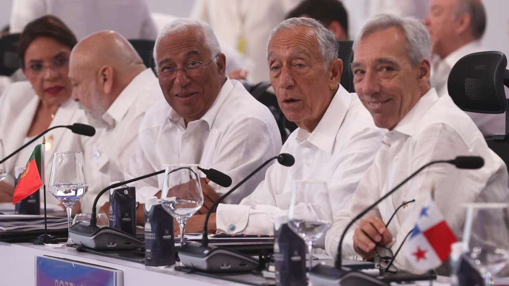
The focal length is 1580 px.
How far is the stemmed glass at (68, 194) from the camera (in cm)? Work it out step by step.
Edge pixels: (69, 151), (69, 229)
Physical size ~ 26.7 cm
Size in pixels = 229 - 151 = 78 px
Depth = focal length * physical size / size in pixels = 1580 * 26.7 / 78 = 540.8 cm
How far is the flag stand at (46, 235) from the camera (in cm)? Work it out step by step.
Edge pixels: (44, 136), (44, 243)
Physical size ~ 36.5 cm
Size in pixels = 243 - 136 = 107 px
Depth = focal length * physical size / size in pixels = 1580 * 36.5 / 107 = 539.0 cm
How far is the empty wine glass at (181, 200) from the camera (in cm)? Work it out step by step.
Edge pixels: (179, 164), (181, 245)
Physical size ~ 21.6 cm
Size in pixels = sqrt((181 - 179)**2 + (245 - 164)**2) = 81 px
Depth = focal length * physical size / size in pixels = 1580 * 21.6 / 81 = 421.3 cm
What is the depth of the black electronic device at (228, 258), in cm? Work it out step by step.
Edge pixels: (279, 154), (237, 272)
Physical size ~ 31.8 cm
Size in pixels = sqrt((279 - 237)**2 + (272 - 154)**2) = 125 px
Depth = focal length * physical size / size in pixels = 1580 * 31.8 / 125 = 402.0 cm
